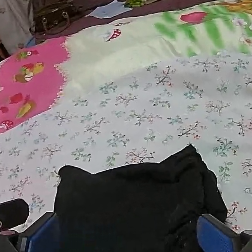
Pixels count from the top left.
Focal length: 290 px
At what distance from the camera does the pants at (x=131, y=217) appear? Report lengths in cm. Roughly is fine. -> About 39 centimetres
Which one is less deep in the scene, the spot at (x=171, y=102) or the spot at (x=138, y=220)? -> The spot at (x=138, y=220)
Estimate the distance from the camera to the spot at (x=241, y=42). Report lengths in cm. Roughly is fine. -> About 73 centimetres
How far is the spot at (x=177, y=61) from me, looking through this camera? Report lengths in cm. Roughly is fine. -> About 69 centimetres
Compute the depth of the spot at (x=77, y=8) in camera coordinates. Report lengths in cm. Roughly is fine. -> About 199 centimetres
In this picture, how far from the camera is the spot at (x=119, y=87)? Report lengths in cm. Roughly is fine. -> About 73 centimetres
